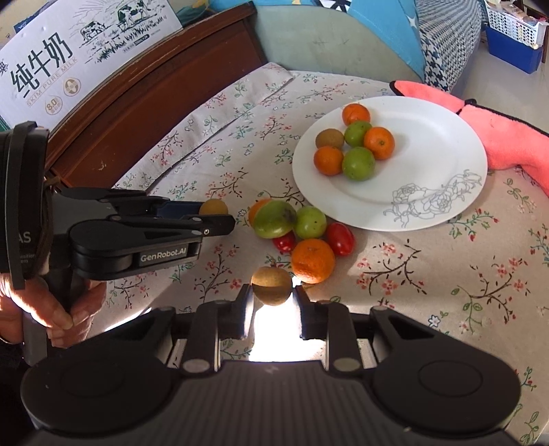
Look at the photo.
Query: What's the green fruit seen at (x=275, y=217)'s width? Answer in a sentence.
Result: The estimated width of the green fruit seen at (x=275, y=217) is 0.033 meters.
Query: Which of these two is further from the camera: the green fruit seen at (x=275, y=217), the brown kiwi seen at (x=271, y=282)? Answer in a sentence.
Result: Seen from the camera, of the green fruit seen at (x=275, y=217) and the brown kiwi seen at (x=271, y=282) the further one is the green fruit.
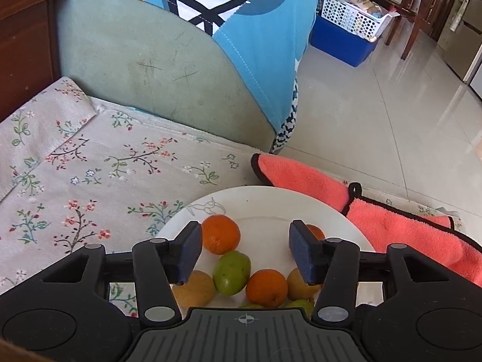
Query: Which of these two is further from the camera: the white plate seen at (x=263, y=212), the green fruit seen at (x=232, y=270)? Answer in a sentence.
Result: Seen from the camera, of the white plate seen at (x=263, y=212) and the green fruit seen at (x=232, y=270) the further one is the white plate.
